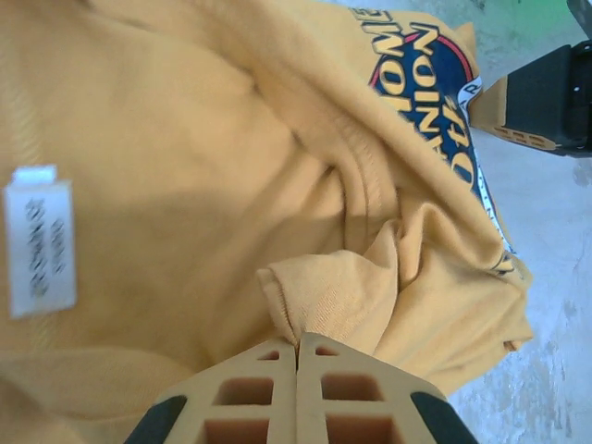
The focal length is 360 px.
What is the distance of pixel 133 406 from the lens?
0.369 feet

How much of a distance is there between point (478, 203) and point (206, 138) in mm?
124

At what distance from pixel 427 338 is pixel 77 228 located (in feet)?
0.48

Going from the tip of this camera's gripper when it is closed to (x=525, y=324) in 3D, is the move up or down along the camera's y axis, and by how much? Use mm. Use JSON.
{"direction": "down", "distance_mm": 34}

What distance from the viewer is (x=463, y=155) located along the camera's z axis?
228 millimetres

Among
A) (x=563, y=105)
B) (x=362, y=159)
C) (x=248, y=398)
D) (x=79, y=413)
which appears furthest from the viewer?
(x=563, y=105)

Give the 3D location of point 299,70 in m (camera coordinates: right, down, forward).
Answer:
(0.003, -0.061, 0.146)

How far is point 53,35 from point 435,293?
0.18 meters

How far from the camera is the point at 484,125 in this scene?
0.26m

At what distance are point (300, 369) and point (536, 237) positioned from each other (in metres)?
0.33

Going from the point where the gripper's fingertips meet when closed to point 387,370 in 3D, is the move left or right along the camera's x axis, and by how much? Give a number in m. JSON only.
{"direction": "right", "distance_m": 0.018}

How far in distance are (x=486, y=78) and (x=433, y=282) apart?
0.869ft

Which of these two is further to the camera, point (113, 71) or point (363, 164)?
point (363, 164)

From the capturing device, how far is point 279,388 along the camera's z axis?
67 millimetres

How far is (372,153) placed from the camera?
160 mm

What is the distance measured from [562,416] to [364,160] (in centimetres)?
29.3

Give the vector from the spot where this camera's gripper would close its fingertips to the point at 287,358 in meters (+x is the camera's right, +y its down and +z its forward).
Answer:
(-0.002, -0.004, -0.016)

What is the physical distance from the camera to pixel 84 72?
0.402 feet

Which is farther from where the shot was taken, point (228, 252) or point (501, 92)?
point (501, 92)

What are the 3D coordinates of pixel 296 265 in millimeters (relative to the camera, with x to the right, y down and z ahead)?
(1, 13, 106)

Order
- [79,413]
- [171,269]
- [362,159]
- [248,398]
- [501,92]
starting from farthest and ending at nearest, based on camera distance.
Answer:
[501,92], [362,159], [171,269], [79,413], [248,398]

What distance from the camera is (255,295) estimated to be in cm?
14.1

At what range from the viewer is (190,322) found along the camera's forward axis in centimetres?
13.4

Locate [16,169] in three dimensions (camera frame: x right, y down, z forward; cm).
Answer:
(-8.3, -1.5, 10.8)

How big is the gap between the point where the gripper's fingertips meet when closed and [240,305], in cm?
5.0

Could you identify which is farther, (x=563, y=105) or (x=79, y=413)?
(x=563, y=105)

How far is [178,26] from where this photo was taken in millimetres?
144
